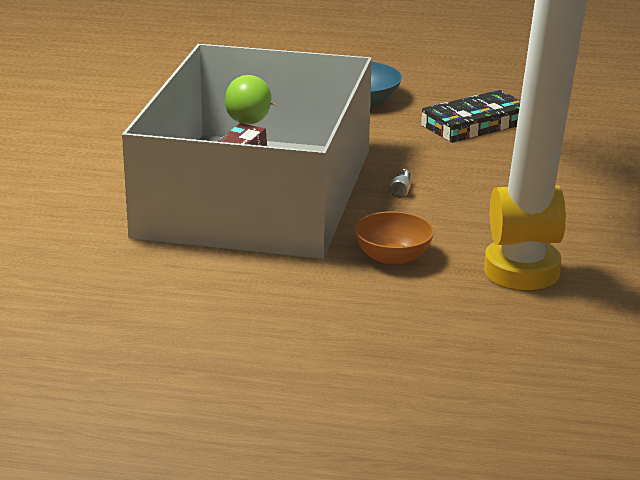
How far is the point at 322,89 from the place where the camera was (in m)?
2.29

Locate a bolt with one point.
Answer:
(401, 184)

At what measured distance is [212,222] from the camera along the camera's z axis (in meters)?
2.00

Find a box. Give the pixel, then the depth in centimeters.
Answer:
(472, 116), 238.7 centimeters

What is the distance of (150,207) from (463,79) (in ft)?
2.86

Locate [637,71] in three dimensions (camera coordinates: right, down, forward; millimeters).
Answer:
(632, -335, 2694)

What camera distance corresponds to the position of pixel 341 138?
2.03 meters

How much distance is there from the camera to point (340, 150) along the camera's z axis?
6.681ft

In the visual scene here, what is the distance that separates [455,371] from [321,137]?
0.72 m

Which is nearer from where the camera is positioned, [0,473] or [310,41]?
[0,473]

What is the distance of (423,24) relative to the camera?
2.94 metres

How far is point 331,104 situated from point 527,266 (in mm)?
555

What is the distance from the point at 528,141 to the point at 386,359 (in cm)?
34.8

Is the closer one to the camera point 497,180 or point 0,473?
point 0,473

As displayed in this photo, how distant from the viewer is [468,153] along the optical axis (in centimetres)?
233.0

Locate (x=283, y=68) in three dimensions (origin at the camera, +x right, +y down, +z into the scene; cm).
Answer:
(-6.2, -29.0, 229.2)

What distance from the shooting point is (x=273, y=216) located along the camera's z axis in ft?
6.47

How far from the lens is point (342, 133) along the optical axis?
203.9cm

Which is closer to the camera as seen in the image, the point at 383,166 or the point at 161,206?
the point at 161,206
